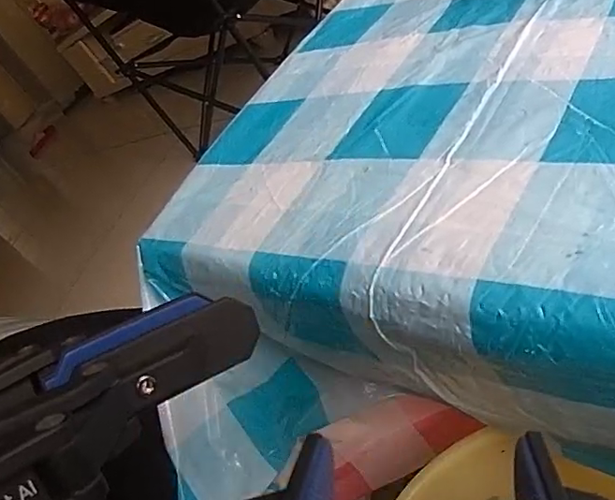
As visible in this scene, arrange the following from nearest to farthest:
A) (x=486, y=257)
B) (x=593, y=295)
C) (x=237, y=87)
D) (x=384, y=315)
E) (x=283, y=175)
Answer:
(x=593, y=295) → (x=486, y=257) → (x=384, y=315) → (x=283, y=175) → (x=237, y=87)

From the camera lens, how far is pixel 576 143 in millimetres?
191

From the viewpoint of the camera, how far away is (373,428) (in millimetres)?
377

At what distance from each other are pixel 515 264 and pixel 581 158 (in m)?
0.051

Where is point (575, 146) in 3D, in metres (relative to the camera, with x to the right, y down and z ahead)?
(0.095, -0.039, 0.190)

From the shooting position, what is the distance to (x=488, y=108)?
0.769 ft

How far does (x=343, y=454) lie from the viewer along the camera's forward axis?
0.386 metres

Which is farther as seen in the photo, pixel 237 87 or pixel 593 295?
pixel 237 87

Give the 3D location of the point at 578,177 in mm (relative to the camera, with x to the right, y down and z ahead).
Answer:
(91, -26, 179)

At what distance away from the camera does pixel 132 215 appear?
1663mm

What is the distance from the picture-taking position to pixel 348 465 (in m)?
0.396

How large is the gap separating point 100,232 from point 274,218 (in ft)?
5.354

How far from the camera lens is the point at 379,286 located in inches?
7.81

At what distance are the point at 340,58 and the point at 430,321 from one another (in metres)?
0.225

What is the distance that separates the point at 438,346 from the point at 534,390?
36 millimetres

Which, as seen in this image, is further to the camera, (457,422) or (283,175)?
(457,422)

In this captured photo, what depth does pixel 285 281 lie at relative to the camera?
0.233 metres

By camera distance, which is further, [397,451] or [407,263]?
[397,451]

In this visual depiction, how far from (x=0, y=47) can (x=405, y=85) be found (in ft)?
14.849

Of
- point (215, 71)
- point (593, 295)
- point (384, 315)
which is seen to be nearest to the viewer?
point (593, 295)

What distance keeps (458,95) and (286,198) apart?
92 millimetres

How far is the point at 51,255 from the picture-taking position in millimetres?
1980

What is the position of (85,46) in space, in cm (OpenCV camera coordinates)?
(-112.0, -100.0, 256.8)
